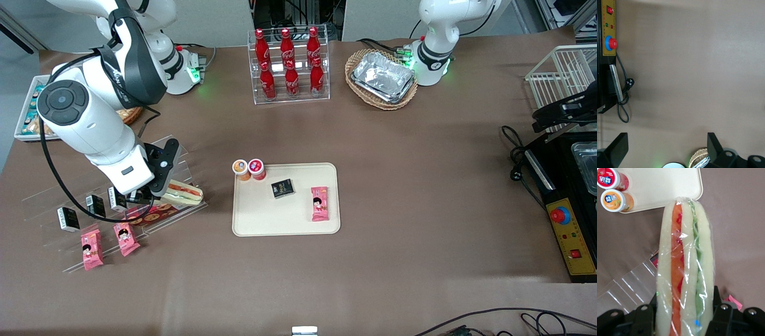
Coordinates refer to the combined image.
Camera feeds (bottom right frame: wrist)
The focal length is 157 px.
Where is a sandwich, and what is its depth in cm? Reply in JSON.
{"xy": [685, 267], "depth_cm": 13.7}
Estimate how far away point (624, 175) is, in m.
0.434
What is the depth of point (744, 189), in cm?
48.0
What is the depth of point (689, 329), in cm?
11.4
